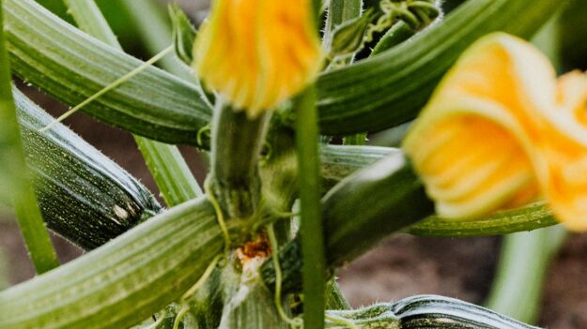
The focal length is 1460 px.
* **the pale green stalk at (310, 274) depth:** 536mm.
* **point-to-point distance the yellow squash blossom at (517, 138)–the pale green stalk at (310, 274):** 98mm.
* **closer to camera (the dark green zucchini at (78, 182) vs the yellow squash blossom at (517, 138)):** The yellow squash blossom.
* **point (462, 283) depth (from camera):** 1064mm.
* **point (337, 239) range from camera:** 550mm.
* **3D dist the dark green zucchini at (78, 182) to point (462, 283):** 459mm.
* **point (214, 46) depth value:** 503mm.
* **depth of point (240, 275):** 586mm.
